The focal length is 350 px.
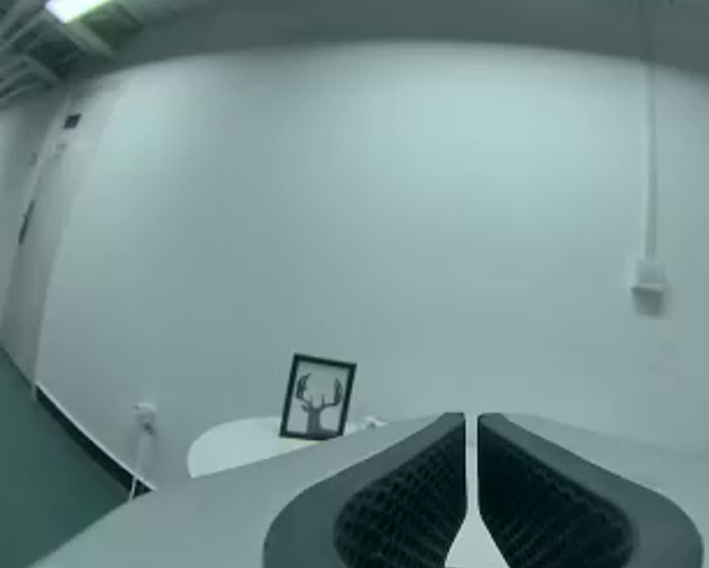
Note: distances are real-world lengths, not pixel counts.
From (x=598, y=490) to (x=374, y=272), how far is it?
1.103 meters

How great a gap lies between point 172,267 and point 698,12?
101.68 inches

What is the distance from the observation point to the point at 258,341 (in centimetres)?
130.0

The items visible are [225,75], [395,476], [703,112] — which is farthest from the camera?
[225,75]

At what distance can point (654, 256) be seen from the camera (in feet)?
2.595

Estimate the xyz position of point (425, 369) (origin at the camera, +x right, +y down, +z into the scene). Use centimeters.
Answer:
(20.4, 26.2, 104.1)

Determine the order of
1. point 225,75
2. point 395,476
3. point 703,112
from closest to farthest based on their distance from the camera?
point 395,476
point 703,112
point 225,75

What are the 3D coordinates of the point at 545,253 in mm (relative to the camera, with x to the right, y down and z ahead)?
(565, -84, 935)

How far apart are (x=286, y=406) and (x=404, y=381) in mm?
376

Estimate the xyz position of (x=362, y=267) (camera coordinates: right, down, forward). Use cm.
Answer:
(2.5, -5.3, 117.5)

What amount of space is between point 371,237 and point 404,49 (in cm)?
82.8

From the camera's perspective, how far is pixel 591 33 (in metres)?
0.945

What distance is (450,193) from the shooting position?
1.086 metres

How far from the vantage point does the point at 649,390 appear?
75.8 centimetres

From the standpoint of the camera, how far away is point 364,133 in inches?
49.74

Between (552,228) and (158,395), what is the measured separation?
5.451ft

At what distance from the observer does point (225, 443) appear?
74.2cm

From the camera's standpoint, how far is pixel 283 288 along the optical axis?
1.288 m

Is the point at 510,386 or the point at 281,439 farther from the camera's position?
the point at 510,386

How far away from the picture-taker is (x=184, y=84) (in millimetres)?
1821

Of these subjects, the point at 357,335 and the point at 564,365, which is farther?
the point at 357,335

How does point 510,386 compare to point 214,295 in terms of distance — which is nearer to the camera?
point 510,386

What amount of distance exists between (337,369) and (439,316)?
1.179 ft
